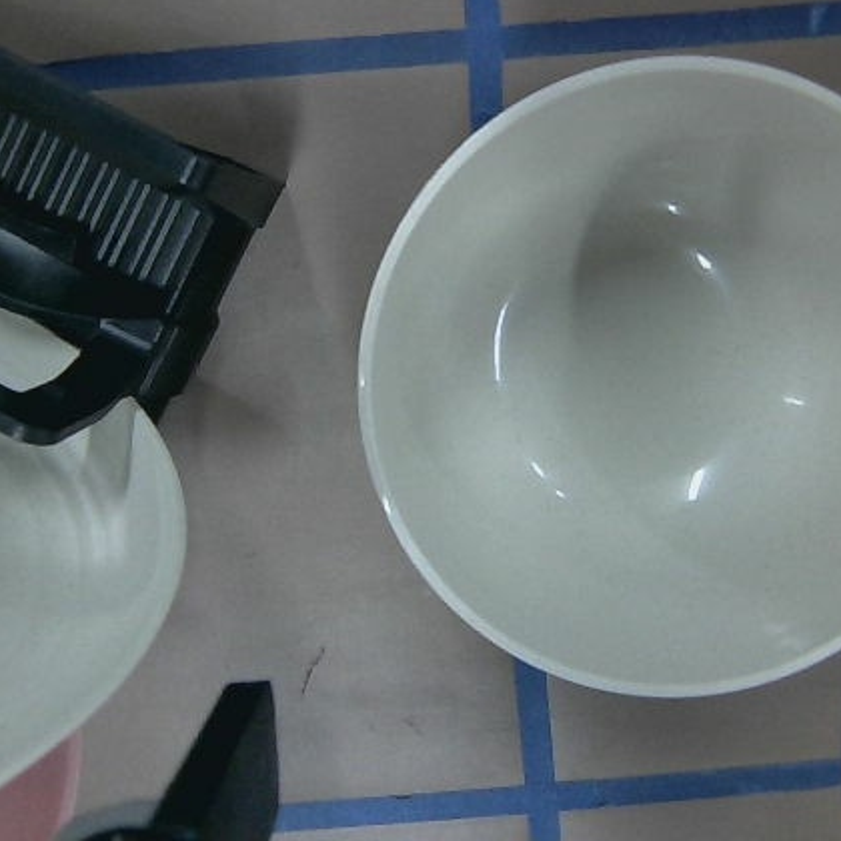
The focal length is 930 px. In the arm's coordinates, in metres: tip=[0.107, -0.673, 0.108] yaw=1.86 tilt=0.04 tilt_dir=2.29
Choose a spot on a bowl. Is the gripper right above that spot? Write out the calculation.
Bowl: pixel (679, 371)
Going straight down, the gripper lands at: (517, 535)
Offset right in the image ≈ 0.054 m
Offset up in the image ≈ 0.041 m
Image right, in the arm's axes = (cos(yaw), sin(yaw)) = (cos(1.86), sin(1.86)) = (-0.285, 0.958)
Image up, in the arm's axes = (-sin(yaw), cos(yaw)) = (-0.958, -0.285)
Move = offset right × image right + offset up × image up = 0.054 × (-0.285, 0.958) + 0.041 × (-0.958, -0.285) = (-0.055, 0.040) m
New position = tip + move = (0.107, -0.673) + (-0.055, 0.040) = (0.052, -0.633) m
Distance to move = √((-0.055)² + 0.040²) = 0.068 m
Lined up (within 0.02 m)? 0.068 ≥ 0.02, so no
